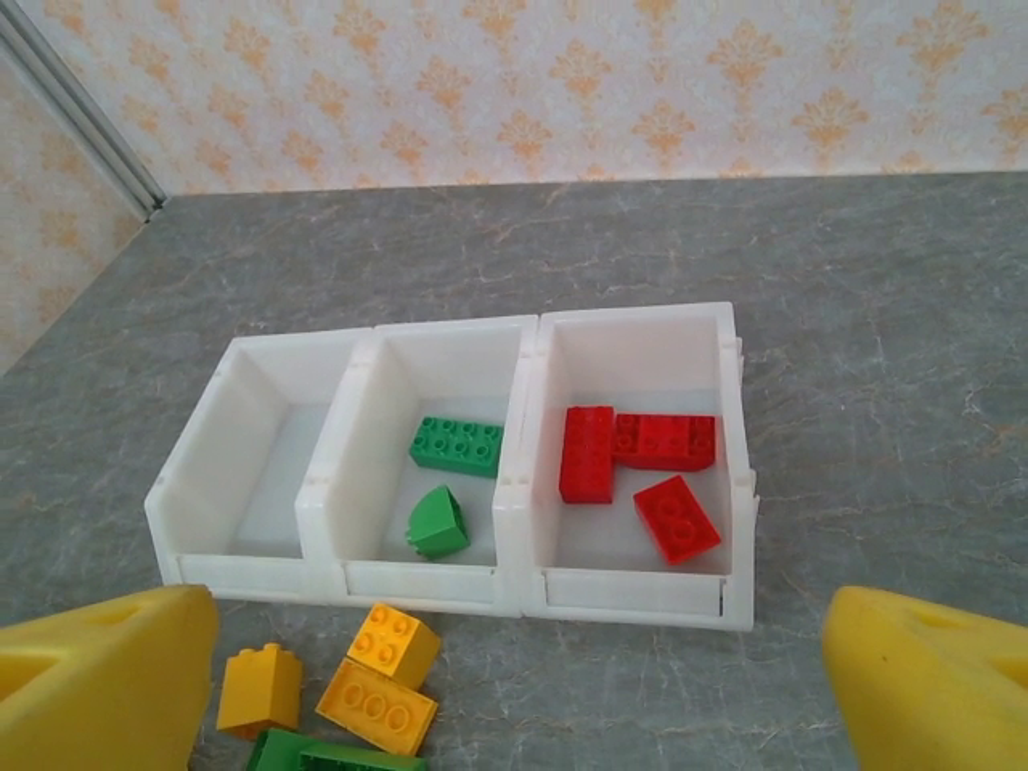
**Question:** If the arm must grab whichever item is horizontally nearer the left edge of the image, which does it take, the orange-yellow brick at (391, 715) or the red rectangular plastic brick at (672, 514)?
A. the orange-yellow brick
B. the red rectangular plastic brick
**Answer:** A

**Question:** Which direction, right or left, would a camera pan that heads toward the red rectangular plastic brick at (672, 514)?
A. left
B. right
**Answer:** B

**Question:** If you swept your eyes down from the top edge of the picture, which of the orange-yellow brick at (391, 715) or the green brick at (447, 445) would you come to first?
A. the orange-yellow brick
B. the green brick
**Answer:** B

